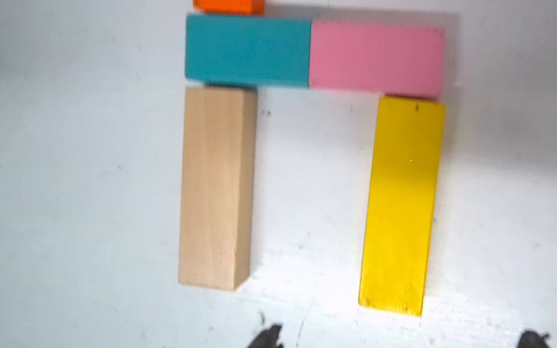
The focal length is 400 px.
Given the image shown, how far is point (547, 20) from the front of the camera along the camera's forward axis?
14.9cm

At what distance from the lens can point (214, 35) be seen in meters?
0.190

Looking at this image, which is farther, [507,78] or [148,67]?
[148,67]

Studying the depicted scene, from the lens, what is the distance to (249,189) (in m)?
0.206

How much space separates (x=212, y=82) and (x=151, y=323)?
0.122 m

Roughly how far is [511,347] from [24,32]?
282mm

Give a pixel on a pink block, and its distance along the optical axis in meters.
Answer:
(377, 58), 0.166 meters

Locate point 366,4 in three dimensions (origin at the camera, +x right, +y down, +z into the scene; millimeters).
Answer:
(41, -73, 176)

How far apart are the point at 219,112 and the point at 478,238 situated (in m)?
0.132

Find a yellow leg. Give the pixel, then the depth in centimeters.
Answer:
(401, 205), 17.2 centimeters

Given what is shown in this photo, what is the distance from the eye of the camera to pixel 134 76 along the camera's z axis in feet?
0.729

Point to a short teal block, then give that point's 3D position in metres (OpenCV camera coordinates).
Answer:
(248, 49), at (-0.012, -0.052, 0.186)

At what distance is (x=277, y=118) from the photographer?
0.656 ft

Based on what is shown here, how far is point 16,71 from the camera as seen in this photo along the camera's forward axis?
245 millimetres

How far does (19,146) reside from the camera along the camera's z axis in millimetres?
251

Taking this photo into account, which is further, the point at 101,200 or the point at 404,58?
the point at 101,200

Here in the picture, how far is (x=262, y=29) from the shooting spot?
0.182 m

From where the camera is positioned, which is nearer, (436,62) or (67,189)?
(436,62)

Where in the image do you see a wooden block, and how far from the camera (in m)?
(218,187), 0.202 m

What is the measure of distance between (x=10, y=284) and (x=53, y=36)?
0.125m

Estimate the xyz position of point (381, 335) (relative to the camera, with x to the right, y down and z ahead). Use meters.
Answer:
(0.051, 0.072, 0.198)
